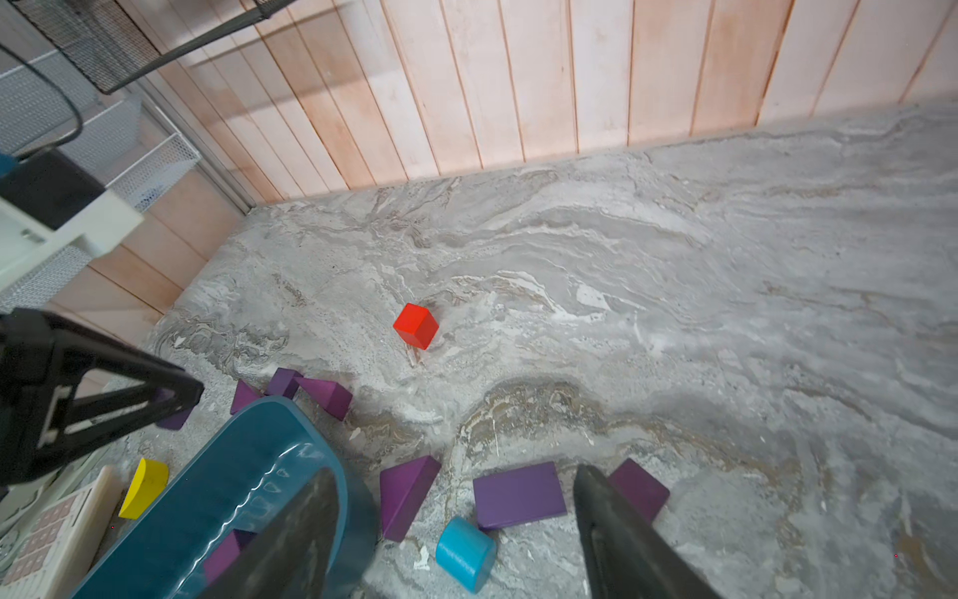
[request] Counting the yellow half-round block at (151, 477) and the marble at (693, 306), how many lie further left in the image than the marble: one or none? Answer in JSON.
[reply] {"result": "one"}
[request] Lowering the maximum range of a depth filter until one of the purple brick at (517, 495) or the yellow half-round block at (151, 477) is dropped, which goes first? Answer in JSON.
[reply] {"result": "the yellow half-round block"}
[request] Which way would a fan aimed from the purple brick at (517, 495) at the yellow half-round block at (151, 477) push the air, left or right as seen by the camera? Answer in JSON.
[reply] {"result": "left"}
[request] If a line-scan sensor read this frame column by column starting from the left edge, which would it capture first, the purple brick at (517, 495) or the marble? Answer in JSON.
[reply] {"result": "the purple brick"}
